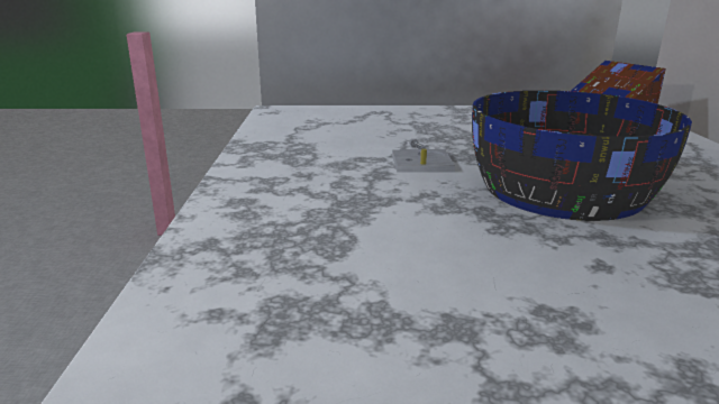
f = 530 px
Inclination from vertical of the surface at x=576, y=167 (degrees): 8°
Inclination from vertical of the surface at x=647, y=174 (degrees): 11°
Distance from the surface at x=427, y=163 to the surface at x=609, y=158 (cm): 24.4 cm
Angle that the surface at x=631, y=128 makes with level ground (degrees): 81°
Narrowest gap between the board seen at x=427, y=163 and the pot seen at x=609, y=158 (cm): 3.6 cm
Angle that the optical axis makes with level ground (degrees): 23°
